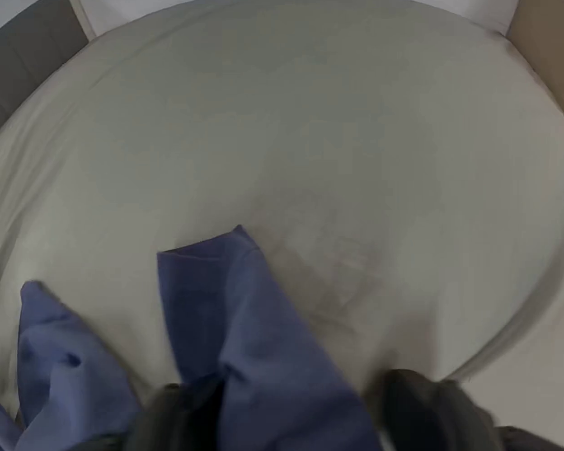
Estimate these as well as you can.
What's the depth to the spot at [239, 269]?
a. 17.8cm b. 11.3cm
b
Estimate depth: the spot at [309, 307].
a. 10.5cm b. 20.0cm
a
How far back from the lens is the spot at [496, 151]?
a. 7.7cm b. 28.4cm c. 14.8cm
c
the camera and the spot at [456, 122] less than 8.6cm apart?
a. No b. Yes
a
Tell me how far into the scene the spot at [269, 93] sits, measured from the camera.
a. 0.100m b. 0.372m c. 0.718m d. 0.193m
d
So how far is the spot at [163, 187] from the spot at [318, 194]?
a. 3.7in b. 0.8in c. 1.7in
a
